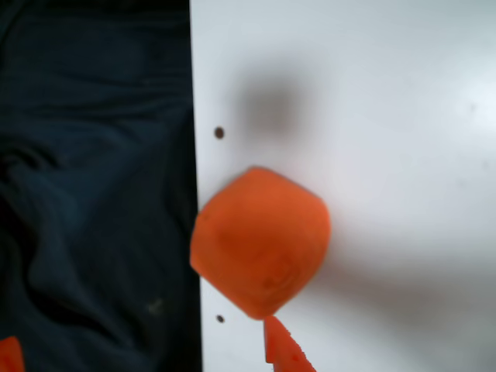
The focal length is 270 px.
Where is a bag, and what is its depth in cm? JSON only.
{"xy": [260, 241], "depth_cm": 13.6}
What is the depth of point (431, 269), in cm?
15.6
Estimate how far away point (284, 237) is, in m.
0.139
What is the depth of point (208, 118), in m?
0.177
